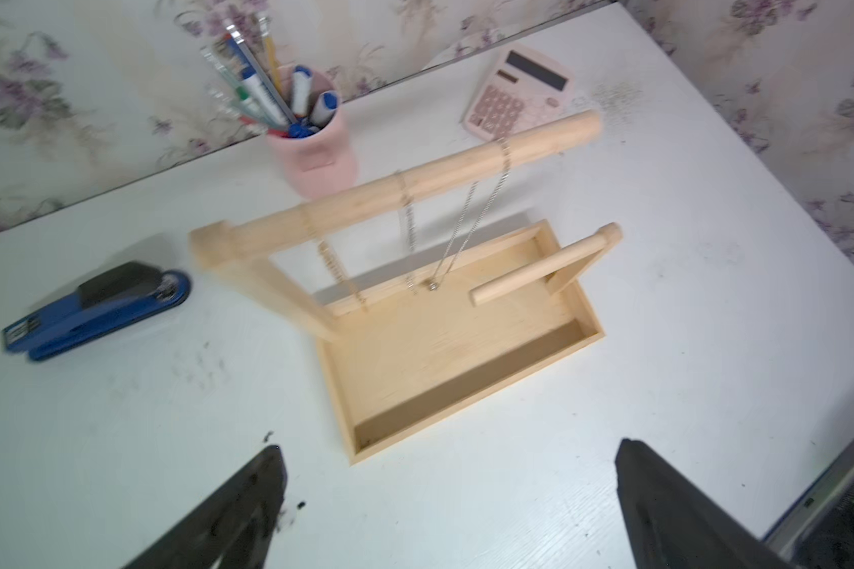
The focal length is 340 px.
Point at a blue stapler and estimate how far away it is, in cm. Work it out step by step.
Position in the image: (133, 291)
Opposite edges: (84, 282), (105, 333)
Apparent span = √((105 - 84)² + (333 - 282)²) = 55 px
Real span ≈ 5.8 cm
Depth = focal length · real span / apparent span = 340 · 5.8 / 55 = 35.9 cm
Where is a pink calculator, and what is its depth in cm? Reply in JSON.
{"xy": [524, 93], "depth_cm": 50.8}
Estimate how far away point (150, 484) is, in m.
0.332
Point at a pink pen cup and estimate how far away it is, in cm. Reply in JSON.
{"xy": [318, 160], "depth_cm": 37.3}
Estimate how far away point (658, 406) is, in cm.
40.6
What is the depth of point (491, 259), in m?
0.441
